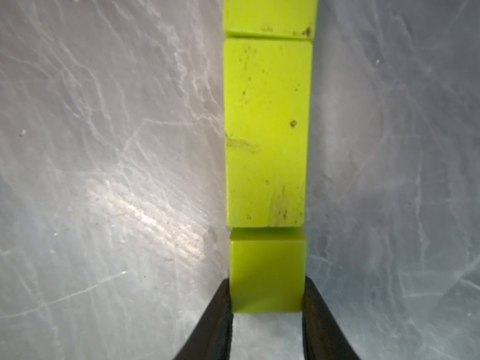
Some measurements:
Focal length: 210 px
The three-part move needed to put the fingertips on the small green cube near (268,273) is 0.0 inches to the left, 0.8 inches up and 0.3 inches back.
